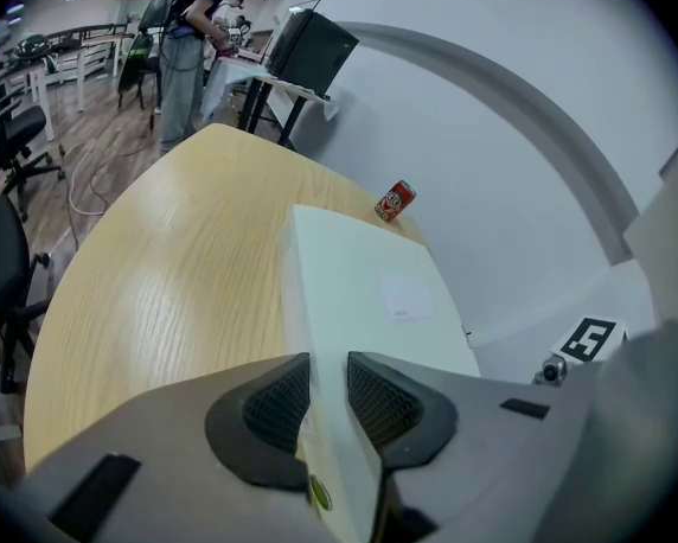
what is distance of the wooden desk near <172, 282> to the camera
a: 0.12 metres
b: 0.21 metres

a

I want to know how far the spot at <384, 192> is from the camera.
a: 4.66 metres
b: 2.23 metres
c: 1.07 metres

c

Say the depth of the spot at <381, 173>.
a: 0.28 metres
b: 2.08 metres
c: 1.06 metres
d: 0.54 metres

c

Camera distance of the red can near <395, 199>?
a: 0.52 metres
b: 0.17 metres
c: 0.36 metres
d: 0.25 metres

c

distance the red can near <395, 199> and the wooden desk near <172, 282>
a: 0.27 metres
b: 0.39 metres

b

Along the viewing direction, how far away is the spot at <459, 343>?
a: 0.18 metres
b: 0.27 metres
c: 0.41 metres
d: 0.61 metres

a

